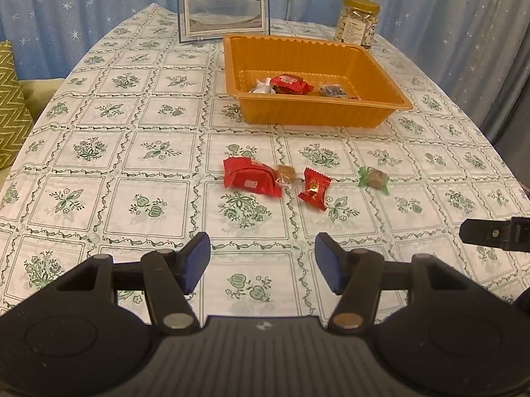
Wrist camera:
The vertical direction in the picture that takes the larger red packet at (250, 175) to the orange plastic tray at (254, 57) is up.
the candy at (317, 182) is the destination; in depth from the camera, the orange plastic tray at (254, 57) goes closer
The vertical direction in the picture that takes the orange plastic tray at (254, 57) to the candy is down.
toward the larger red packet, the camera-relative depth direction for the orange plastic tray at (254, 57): closer
